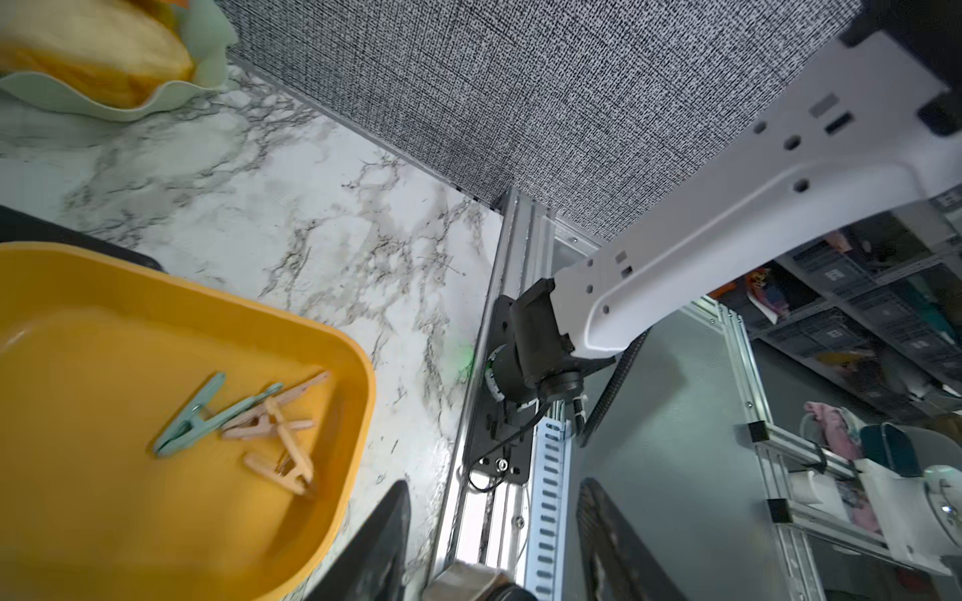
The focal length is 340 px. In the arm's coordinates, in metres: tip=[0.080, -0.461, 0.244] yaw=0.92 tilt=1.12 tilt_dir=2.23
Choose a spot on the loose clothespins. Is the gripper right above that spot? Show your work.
Loose clothespins: pixel (249, 415)
Spot straight below the gripper: (358, 528)
Gap right in the image ≈ -0.093 m
Gap up in the image ≈ 0.065 m
Image right, in the arm's axes = (cos(yaw), sin(yaw)) = (cos(0.92), sin(0.92)) = (0.606, 0.796)
Image up, in the arm's axes = (-sin(yaw), cos(yaw)) = (-0.796, 0.606)
Move = gap right × image right + gap up × image up = -0.093 × (0.606, 0.796) + 0.065 × (-0.796, 0.606) = (-0.108, -0.035) m
Target = tip + move = (0.080, -0.461) + (-0.108, -0.035) = (-0.028, -0.496) m
Distance to move = √((-0.108)² + (-0.035)²) = 0.114 m
Lined up (within 0.02 m)? 0.114 ≥ 0.02, so no
